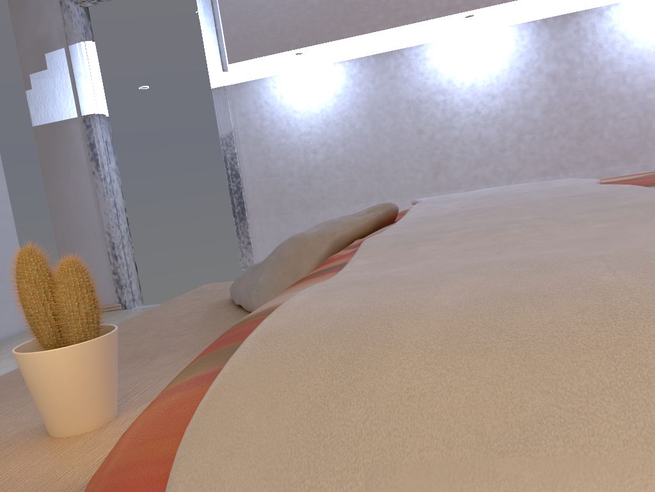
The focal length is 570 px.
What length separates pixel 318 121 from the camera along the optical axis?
3.36 meters

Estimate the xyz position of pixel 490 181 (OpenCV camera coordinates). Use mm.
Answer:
(916, -360, 3179)

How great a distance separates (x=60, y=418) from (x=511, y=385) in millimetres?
697

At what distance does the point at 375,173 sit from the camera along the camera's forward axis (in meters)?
3.32

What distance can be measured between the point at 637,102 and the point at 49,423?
3108 millimetres

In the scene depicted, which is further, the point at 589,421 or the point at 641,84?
the point at 641,84

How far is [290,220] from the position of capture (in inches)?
137

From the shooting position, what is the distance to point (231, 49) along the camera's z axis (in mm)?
3201

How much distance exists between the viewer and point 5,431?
86cm

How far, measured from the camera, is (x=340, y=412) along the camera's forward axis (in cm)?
33

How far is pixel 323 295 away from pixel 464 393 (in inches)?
7.1

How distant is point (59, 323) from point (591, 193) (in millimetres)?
964

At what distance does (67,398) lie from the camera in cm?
79

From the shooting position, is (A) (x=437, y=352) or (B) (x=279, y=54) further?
(B) (x=279, y=54)

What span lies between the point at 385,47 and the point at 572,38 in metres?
0.99

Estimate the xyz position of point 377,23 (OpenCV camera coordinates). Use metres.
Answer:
(0.27, -1.17, 3.00)

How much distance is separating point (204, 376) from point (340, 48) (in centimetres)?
308

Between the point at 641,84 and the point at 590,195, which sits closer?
the point at 590,195

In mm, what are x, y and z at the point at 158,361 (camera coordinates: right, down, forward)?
(-339, 232, 1138)

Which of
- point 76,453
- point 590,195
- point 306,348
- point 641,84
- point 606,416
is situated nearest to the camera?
point 606,416

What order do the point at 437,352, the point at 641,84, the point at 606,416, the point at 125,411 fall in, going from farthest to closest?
the point at 641,84 > the point at 125,411 > the point at 437,352 > the point at 606,416

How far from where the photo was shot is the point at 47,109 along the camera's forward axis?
12.4 ft

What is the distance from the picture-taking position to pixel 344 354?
36 cm
